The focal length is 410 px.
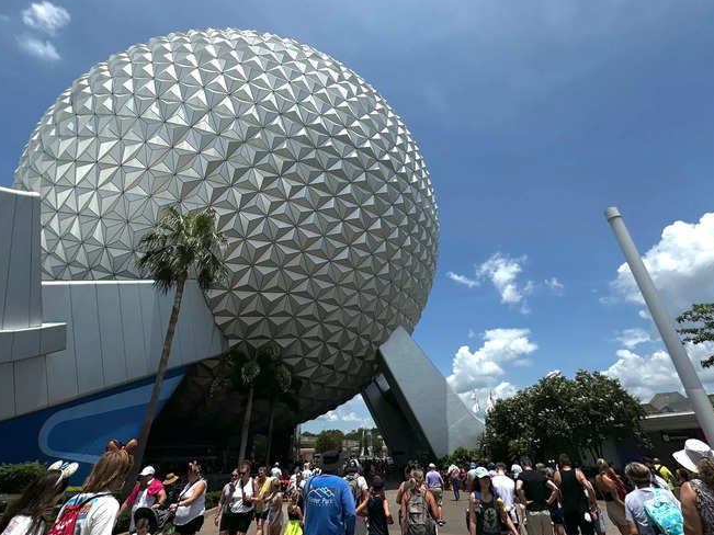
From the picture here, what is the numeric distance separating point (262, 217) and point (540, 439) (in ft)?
57.7

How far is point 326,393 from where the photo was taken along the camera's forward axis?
990 inches

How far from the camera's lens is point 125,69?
67.7ft

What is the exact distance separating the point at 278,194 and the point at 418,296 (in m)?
11.3

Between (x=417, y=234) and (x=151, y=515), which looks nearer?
(x=151, y=515)

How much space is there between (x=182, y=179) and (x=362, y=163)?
880 centimetres

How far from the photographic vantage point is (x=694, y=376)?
18.8 feet

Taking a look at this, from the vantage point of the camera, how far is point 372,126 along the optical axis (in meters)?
23.1

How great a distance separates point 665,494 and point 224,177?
60.7 ft

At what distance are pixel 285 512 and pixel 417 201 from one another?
1702 cm

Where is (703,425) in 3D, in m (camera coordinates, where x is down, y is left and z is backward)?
(2.12, -4.65, -5.55)

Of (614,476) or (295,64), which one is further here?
(295,64)

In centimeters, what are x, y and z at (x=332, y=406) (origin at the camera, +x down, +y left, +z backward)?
(939, 164, -2820)

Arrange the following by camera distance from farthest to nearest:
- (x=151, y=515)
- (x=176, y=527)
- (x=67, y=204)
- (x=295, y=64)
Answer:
(x=295, y=64), (x=67, y=204), (x=176, y=527), (x=151, y=515)

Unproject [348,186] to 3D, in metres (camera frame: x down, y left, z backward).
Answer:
(-4.09, 0.45, -20.87)

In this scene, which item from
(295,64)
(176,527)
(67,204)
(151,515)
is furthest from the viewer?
(295,64)

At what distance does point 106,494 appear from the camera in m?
2.67

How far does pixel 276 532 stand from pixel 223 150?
53.6 feet

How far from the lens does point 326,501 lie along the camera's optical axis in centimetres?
351

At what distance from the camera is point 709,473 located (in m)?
2.67

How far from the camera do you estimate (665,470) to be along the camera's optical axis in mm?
7134

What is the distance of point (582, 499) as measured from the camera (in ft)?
19.8

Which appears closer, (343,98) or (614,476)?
(614,476)
